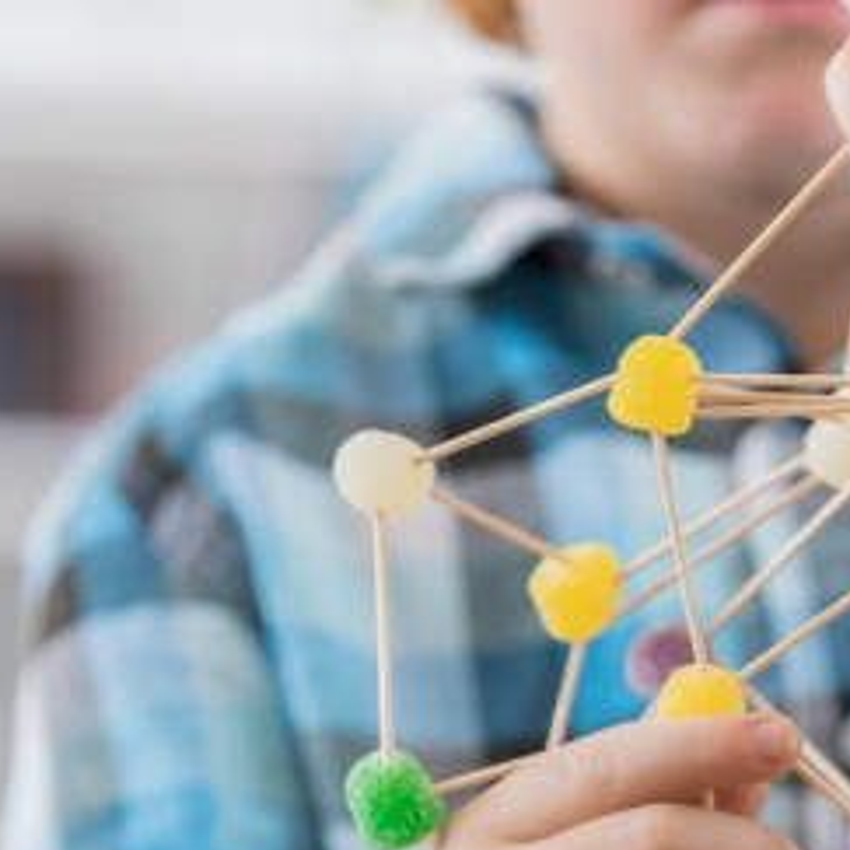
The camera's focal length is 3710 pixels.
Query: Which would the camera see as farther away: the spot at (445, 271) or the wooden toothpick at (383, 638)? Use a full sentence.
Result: Given the spot at (445, 271) and the wooden toothpick at (383, 638), the farther one from the lens is the spot at (445, 271).
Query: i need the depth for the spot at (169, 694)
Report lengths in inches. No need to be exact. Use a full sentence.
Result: The camera sees the spot at (169, 694) at a depth of 33 in.
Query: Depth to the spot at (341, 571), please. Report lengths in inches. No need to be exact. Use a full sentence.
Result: The camera's distance to the spot at (341, 571) comes out to 33 in.
